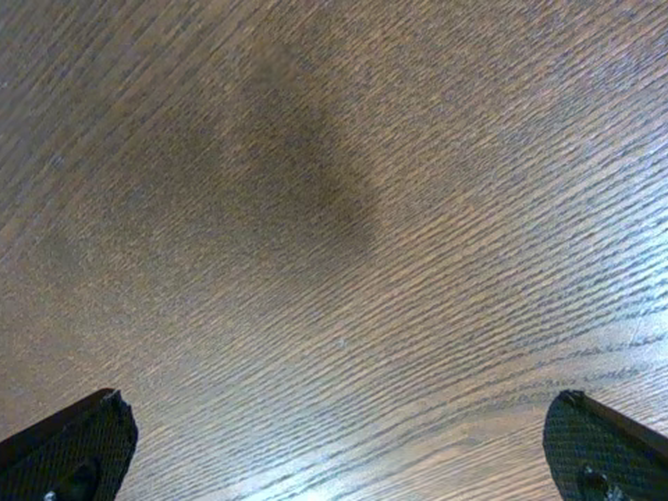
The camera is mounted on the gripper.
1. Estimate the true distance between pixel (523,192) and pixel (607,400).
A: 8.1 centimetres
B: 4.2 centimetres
A: 8.1 centimetres
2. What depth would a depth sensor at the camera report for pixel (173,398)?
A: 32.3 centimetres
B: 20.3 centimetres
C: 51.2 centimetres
B: 20.3 centimetres
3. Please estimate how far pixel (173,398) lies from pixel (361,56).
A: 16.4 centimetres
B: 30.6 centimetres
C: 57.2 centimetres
A: 16.4 centimetres
